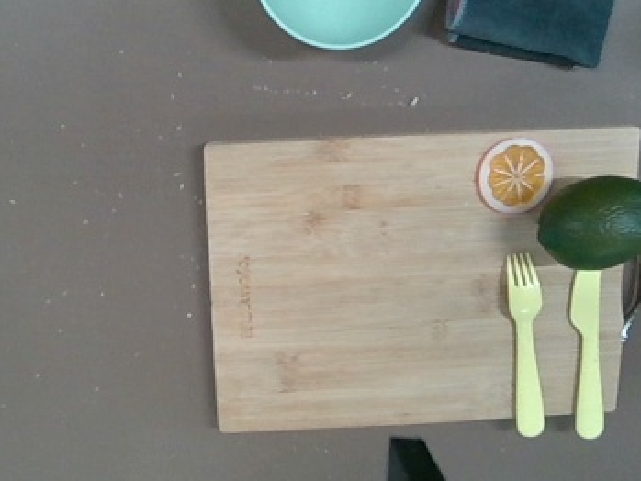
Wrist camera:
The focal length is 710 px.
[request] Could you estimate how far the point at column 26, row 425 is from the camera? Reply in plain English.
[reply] Looks like 576 mm.
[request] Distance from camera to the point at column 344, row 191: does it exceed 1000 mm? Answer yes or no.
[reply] No
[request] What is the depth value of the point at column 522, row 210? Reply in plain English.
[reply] About 560 mm from the camera.
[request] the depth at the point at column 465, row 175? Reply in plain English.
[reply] Maybe 550 mm.
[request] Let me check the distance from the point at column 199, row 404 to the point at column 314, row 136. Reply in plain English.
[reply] Around 241 mm.
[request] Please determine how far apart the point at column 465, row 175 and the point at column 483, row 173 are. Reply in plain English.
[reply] The distance is about 13 mm.
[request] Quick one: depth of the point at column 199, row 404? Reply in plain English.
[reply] About 591 mm from the camera.
